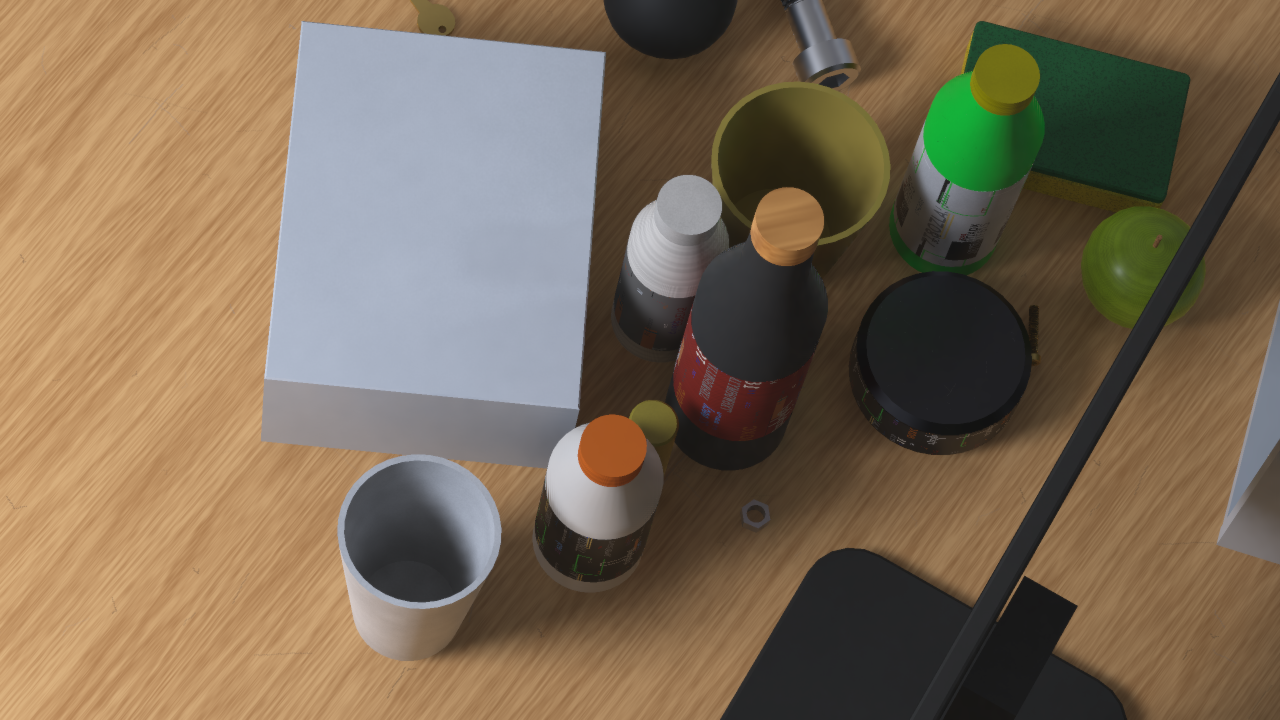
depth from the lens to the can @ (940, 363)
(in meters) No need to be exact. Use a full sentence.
Along the camera's viewing axis, the can @ (940, 363) is 2.1 m out.
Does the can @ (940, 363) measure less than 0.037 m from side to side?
No
